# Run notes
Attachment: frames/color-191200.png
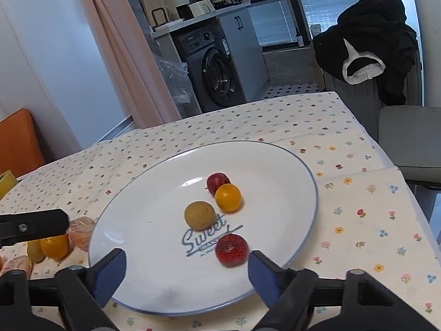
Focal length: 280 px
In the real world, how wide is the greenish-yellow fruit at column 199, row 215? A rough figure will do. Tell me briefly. Close to 1 in.
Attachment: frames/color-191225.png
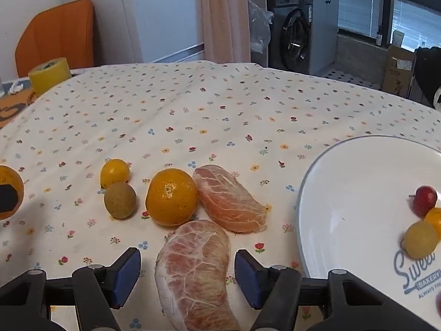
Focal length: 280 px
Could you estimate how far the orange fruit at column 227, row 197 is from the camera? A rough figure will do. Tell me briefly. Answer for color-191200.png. About 10 in from the camera.
